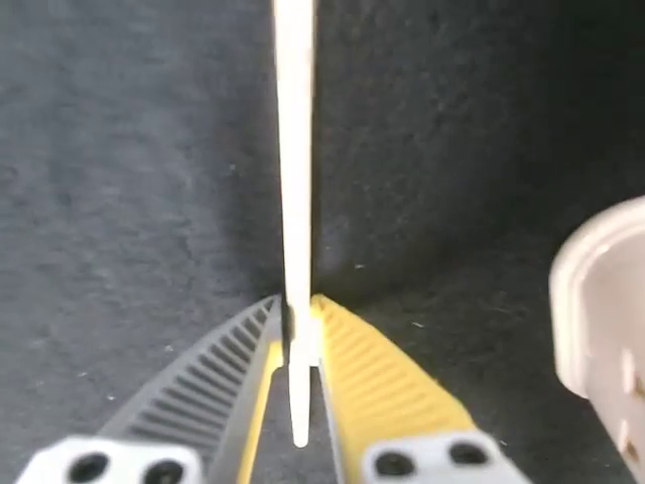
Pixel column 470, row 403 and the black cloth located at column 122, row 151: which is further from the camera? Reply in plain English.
Measured from the camera, the farther of pixel column 470, row 403 and the black cloth located at column 122, row 151 is pixel column 470, row 403.
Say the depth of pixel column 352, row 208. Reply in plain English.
The camera sees pixel column 352, row 208 at a depth of 100 mm.
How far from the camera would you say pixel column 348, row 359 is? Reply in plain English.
Along the camera's viewing axis, pixel column 348, row 359 is 103 mm out.
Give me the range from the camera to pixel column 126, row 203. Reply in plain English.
Pixel column 126, row 203 lies at roughly 92 mm from the camera.
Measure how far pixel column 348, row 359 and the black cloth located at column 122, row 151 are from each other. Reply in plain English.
The real-world distance between pixel column 348, row 359 and the black cloth located at column 122, row 151 is approximately 64 mm.
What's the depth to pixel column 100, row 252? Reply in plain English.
Pixel column 100, row 252 is at a depth of 99 mm.
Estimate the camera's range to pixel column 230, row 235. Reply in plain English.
The z-distance from the camera to pixel column 230, row 235 is 98 mm.
